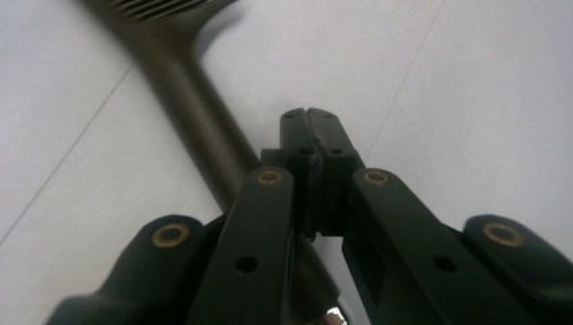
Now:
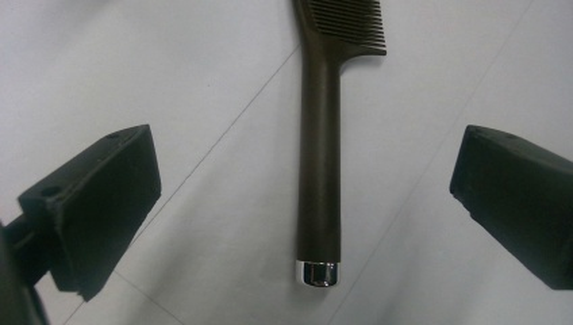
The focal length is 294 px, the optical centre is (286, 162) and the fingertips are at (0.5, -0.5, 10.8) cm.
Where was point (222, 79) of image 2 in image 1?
[37, 100]
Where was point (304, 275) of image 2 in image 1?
out of view
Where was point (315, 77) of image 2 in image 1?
[174, 89]
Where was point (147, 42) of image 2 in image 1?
out of view
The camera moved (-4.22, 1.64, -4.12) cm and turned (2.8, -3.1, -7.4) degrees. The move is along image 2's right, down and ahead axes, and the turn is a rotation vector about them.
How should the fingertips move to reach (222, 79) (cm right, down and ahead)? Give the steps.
Same point in image 1: (37, 100)
Lens distortion: small
Corrected for the turn = (37, 100) rotated by (-2.8, 3.1, 7.4) degrees = (74, 88)
Disparity in x = 74 - 222 = -148 px
Pixels from centre = 74 - 286 = -212 px
Depth = (focal length * move right - pixels from centre * move ahead) / disparity = (294 * (-4.22) - (-212) * (-4.12)) / (-148) = (-1240.68 - 873.44) / (-148) = -2114.12 / (-148) = 14.3 cm
Right of the camera = (x - centre x) * depth / focal length = (222 - 286) * 14.3 / 294 = -3.1 cm
Down from the camera = (y - centre y) * depth / focal length = (79 - 162) * 14.3 / 294 = -4.0 cm
Offset = (right, down, depth) - fingertips = (-3.1, -4.0, 14.3) - (0.5, -0.5, 10.8) = (-3.6, -3.5, 3.5) cm
Between the fingers? no
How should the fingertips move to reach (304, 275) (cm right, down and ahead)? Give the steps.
Same point in image 1: out of view, so can't triangulate
Depth by eye ≈ 12.4 cm
Right of the camera = (x - centre x) * depth / focal length = (304 - 286) * 12.4 / 294 = 0.8 cm
Down from the camera = (y - centre y) * depth / focal length = (275 - 162) * 12.4 / 294 = 4.8 cm
Offset = (right, down, depth) - fingertips = (0.8, 4.8, 12.4) - (0.5, -0.5, 10.8) = (0.3, 5.3, 1.6) cm
Between the fingers? no
